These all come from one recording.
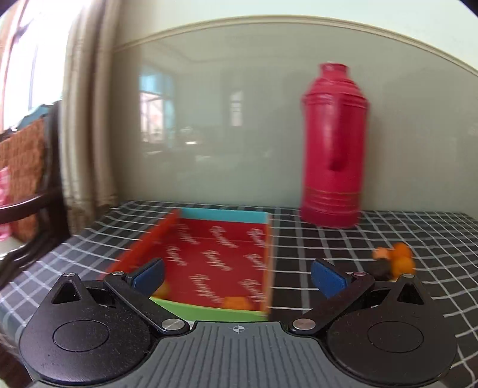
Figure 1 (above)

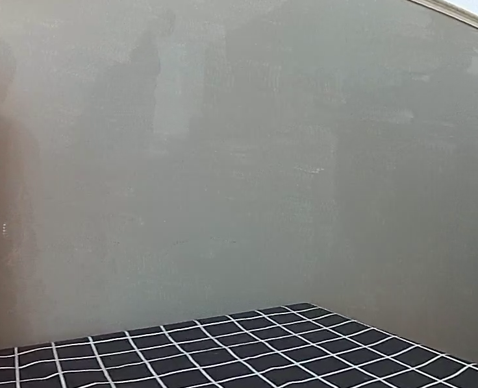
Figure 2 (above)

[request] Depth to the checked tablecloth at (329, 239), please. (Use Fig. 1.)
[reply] approximately 15.4 in
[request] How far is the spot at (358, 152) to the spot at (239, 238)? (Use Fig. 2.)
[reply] approximately 9.4 in
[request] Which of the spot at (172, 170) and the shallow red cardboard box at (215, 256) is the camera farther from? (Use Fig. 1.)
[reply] the spot at (172, 170)
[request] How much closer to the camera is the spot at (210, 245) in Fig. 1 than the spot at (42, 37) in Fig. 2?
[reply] 6.2 in
